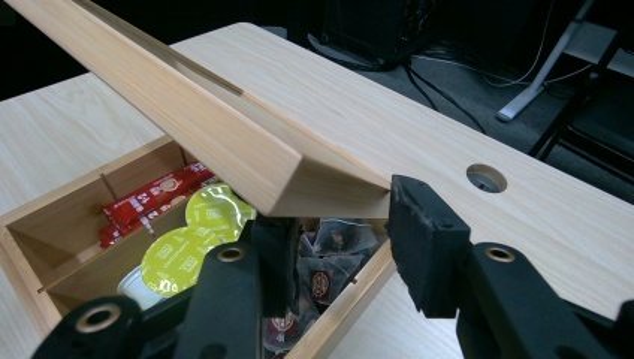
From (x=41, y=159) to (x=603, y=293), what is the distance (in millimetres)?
607

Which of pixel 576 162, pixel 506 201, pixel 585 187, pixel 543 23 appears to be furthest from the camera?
pixel 543 23

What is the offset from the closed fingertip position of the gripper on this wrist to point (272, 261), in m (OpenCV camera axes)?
(-0.019, 0.012, -0.039)

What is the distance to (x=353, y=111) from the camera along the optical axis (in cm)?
47.7

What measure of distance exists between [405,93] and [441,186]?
139.8 cm

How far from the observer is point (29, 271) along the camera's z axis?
8.15 inches

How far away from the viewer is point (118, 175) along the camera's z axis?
276 mm

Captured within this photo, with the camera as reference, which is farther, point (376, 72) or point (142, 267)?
point (376, 72)

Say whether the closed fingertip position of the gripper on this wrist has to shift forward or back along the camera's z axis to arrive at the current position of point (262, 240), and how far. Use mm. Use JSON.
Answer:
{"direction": "back", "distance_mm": 39}

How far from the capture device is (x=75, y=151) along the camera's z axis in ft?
1.257

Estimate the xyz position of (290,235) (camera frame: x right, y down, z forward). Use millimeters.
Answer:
(-6, 14, 78)

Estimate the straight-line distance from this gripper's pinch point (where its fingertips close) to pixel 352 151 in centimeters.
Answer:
30.8

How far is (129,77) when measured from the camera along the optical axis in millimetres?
77

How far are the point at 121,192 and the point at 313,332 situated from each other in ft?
0.684

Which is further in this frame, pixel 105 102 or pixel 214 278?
pixel 105 102

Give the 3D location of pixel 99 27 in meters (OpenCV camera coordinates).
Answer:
(-0.056, -0.039, 0.083)

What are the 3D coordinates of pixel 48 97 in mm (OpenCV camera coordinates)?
(-371, -113, 447)

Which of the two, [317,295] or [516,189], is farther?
[516,189]

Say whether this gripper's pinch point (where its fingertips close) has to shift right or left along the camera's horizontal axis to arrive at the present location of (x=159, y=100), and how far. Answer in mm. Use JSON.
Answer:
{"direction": "left", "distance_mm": 44}

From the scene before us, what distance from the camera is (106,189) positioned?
0.273 m

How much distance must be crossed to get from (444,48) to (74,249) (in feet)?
7.305

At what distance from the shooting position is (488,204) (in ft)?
1.225

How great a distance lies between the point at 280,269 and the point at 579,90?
1155 mm

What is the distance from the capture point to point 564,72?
170.8 cm

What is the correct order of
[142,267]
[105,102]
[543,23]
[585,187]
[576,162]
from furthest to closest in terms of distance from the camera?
[543,23] > [576,162] > [105,102] > [585,187] > [142,267]

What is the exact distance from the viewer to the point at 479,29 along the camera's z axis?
169.1cm

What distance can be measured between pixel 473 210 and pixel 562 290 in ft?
0.357
